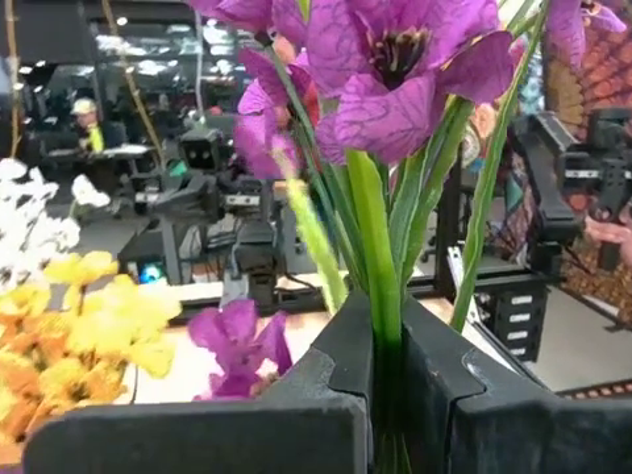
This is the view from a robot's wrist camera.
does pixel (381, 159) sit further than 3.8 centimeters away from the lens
Yes
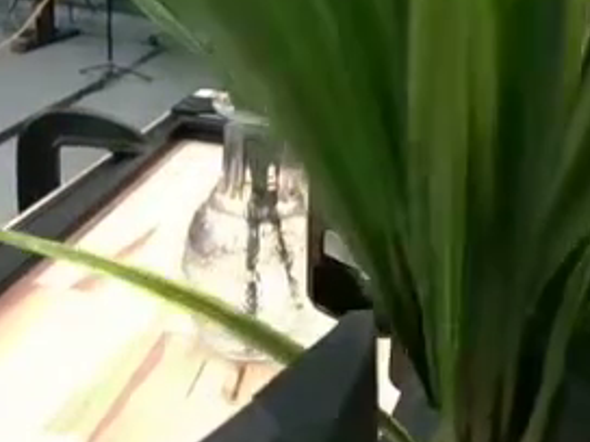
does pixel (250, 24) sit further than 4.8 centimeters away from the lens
Yes
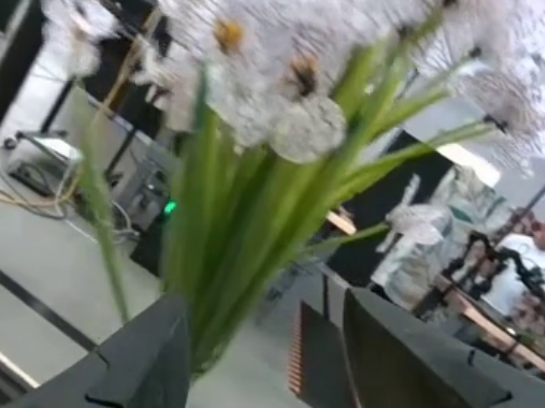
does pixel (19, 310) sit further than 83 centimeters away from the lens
Yes
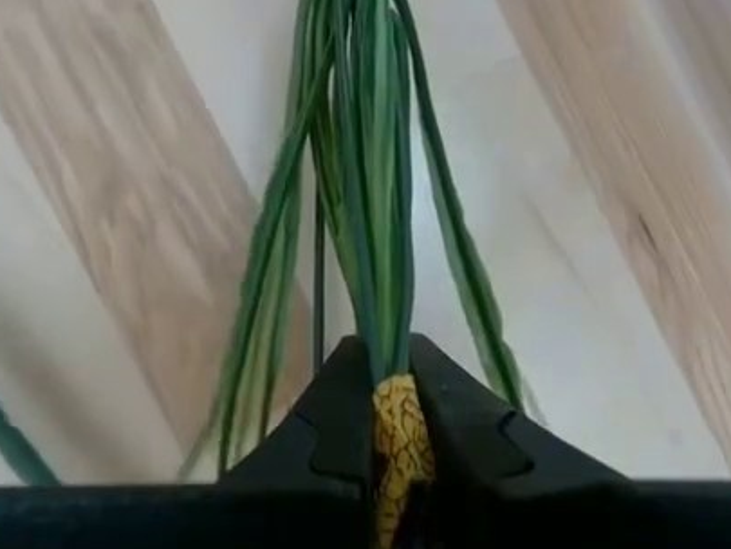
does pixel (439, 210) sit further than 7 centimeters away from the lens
Yes
